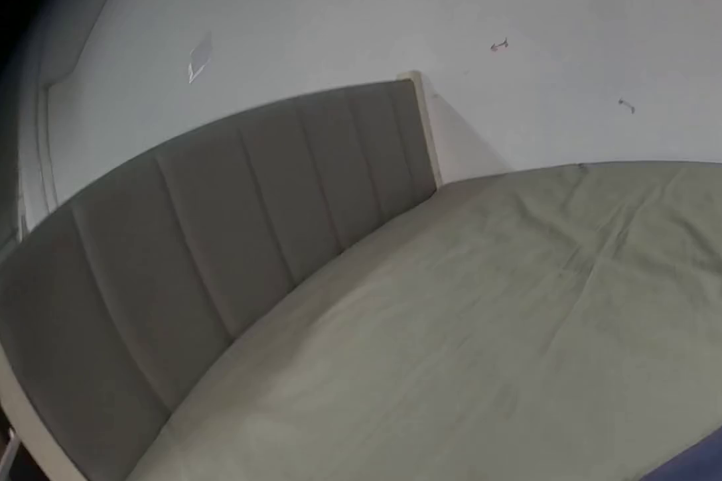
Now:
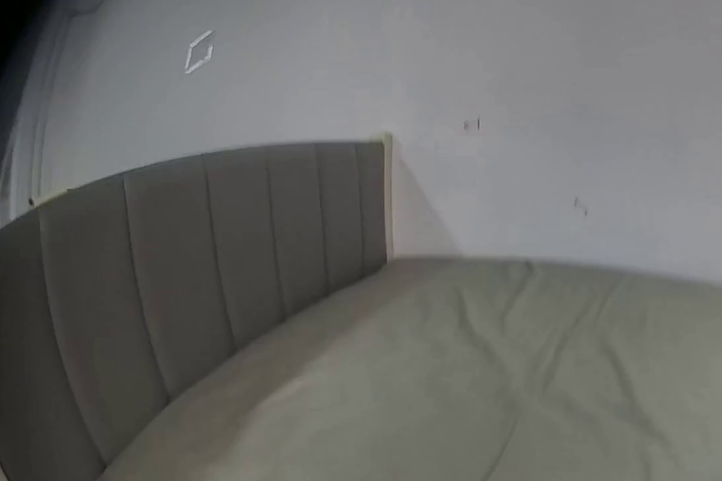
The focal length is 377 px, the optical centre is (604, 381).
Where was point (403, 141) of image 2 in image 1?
[431, 75]
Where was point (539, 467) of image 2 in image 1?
[621, 312]
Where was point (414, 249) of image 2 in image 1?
[462, 173]
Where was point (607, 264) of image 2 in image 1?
[663, 158]
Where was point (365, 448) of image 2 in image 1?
[435, 323]
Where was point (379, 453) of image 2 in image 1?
[450, 324]
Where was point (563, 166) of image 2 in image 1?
[601, 68]
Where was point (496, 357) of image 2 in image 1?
[562, 234]
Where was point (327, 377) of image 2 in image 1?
[390, 280]
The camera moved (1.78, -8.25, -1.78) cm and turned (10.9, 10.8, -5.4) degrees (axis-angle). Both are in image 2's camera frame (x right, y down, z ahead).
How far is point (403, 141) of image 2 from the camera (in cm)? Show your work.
Match in image 1: (431, 75)
Lens distortion: too large to triangulate
Estimated depth ≈ 86.4 cm
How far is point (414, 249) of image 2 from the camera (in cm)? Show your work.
Match in image 1: (462, 173)
Lens distortion: too large to triangulate
Estimated depth ≈ 103.8 cm
